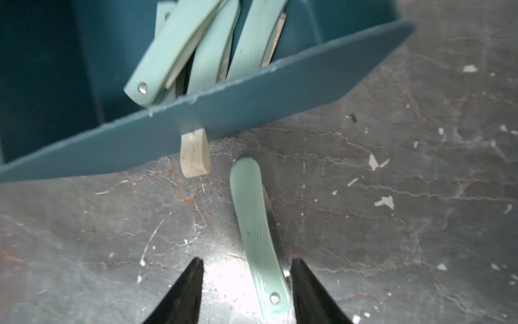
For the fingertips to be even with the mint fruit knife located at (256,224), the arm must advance 0.03m.
